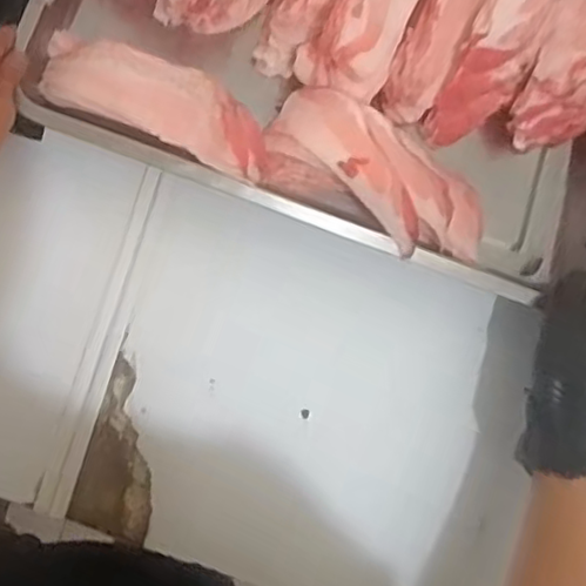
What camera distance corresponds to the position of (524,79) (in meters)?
0.625

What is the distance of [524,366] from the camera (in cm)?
61.2

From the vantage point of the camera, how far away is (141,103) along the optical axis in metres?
0.545

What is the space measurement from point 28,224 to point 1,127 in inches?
4.57

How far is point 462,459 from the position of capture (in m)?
0.626

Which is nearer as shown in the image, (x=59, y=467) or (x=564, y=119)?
(x=59, y=467)

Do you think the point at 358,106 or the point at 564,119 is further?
the point at 564,119

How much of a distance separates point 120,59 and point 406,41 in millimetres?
232

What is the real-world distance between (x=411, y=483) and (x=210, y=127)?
319mm

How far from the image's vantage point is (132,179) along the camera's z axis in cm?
59.0

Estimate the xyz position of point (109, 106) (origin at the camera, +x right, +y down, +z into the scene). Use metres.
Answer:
(-0.142, -0.144, 0.540)

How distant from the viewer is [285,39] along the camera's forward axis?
0.589 m

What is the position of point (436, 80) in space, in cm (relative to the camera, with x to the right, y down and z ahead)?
(11.4, -17.6, 61.3)

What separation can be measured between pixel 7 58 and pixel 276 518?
0.408m

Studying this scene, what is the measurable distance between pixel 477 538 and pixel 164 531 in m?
0.233

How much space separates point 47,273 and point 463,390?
346 mm

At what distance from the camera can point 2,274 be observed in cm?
56.3

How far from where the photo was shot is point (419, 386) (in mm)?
627

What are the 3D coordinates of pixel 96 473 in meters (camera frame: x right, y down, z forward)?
(-0.154, 0.139, 0.570)

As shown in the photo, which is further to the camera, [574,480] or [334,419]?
[334,419]

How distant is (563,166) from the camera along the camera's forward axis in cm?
66.4
